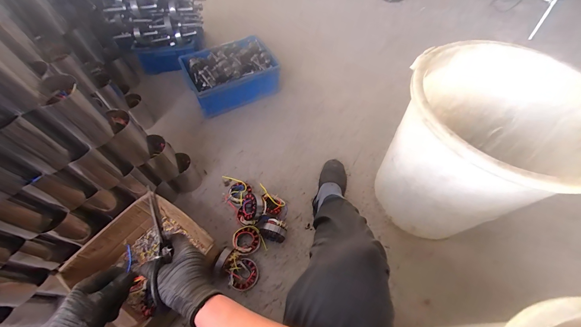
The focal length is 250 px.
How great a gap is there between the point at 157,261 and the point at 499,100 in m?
0.925

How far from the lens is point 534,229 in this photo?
798 millimetres

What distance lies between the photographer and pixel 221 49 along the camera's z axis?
44.51 inches

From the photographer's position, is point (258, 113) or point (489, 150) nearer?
point (489, 150)

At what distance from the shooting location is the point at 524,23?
137.3cm

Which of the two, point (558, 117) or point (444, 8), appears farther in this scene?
point (444, 8)

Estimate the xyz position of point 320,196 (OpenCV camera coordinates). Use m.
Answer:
(0.101, 0.112, 0.833)

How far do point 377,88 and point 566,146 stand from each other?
0.806 m

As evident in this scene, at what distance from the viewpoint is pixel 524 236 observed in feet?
2.619

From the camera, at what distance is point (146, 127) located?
43.70 inches

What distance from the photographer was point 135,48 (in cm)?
114.8

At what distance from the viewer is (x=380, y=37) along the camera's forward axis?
145.8 cm

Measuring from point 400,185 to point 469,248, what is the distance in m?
0.364

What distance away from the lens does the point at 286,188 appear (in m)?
0.922

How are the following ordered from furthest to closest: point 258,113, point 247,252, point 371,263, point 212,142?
point 258,113 → point 212,142 → point 247,252 → point 371,263

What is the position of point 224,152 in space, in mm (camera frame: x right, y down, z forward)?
(-273, -46, 1022)

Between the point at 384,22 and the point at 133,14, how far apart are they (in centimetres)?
134.8

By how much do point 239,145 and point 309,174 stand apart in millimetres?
314

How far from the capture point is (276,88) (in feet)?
4.010

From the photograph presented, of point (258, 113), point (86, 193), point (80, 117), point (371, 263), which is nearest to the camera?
point (371, 263)

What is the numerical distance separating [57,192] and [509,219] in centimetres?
129.1

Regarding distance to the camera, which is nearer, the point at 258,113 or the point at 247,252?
the point at 247,252

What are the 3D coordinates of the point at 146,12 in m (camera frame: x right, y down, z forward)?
(-0.604, -0.631, 1.030)
